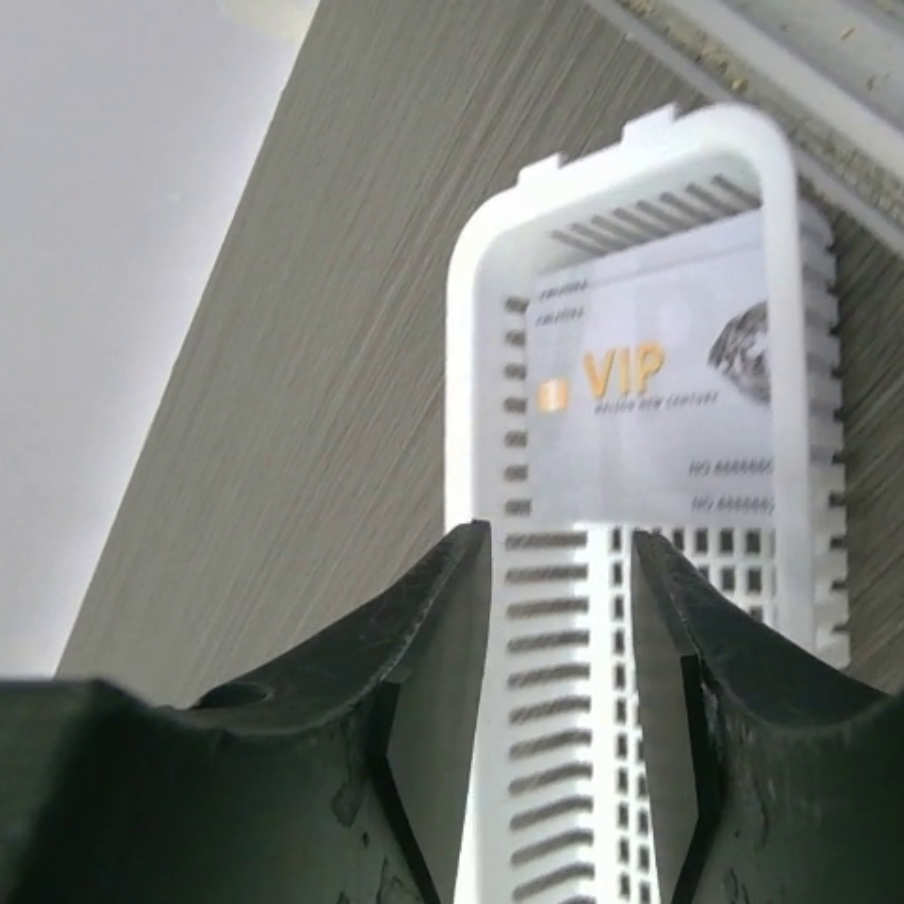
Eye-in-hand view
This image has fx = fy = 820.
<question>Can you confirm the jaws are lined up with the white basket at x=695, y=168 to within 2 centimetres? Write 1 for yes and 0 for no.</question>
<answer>0</answer>
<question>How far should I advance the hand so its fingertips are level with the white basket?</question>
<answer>8.0 centimetres</answer>
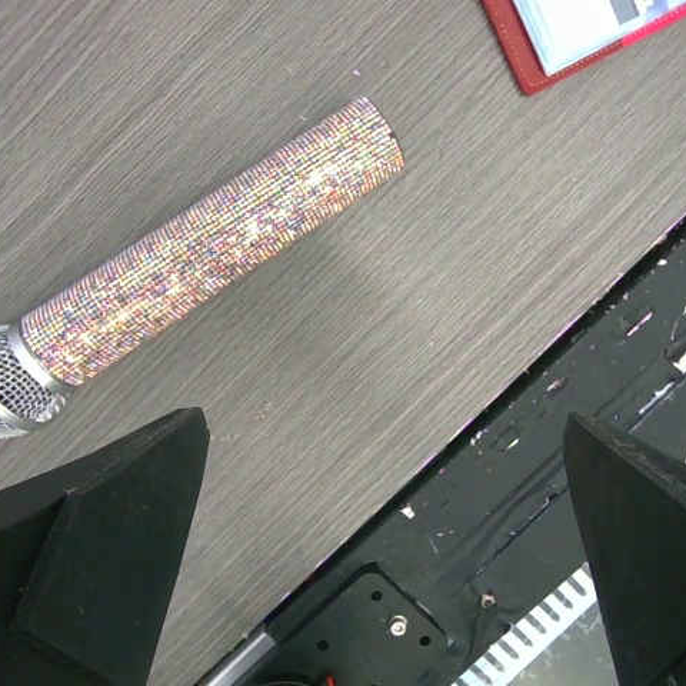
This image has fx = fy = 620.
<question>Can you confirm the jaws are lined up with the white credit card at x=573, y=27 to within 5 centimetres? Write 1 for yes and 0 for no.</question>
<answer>0</answer>
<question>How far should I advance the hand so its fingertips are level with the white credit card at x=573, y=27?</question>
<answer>23.7 centimetres</answer>
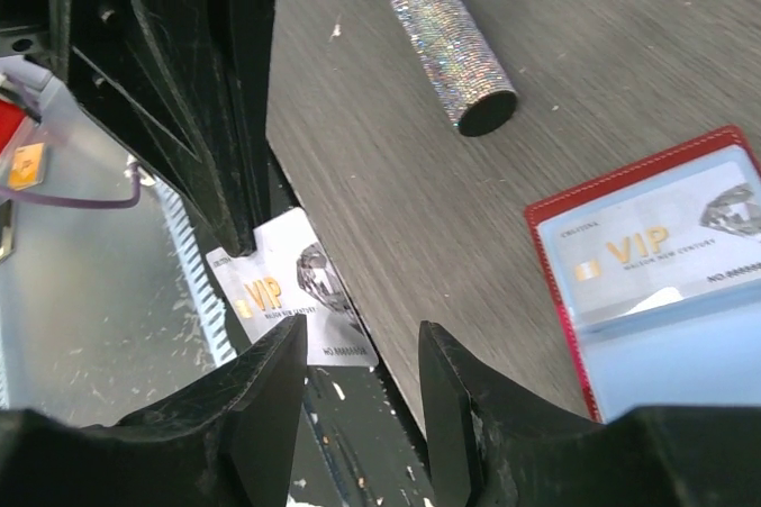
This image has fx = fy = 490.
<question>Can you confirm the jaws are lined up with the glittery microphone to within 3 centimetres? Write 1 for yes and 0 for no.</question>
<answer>0</answer>
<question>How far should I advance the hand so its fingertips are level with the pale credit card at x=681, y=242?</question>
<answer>7.2 centimetres</answer>
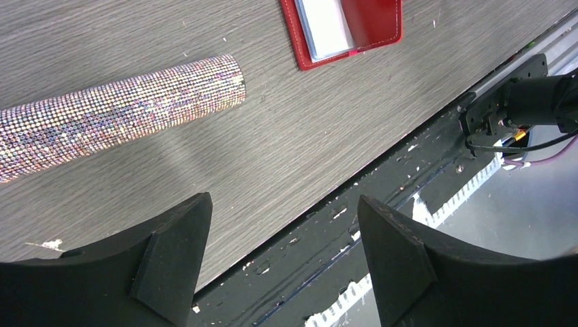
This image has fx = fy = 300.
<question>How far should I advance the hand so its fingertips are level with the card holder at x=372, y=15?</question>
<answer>21.2 centimetres</answer>
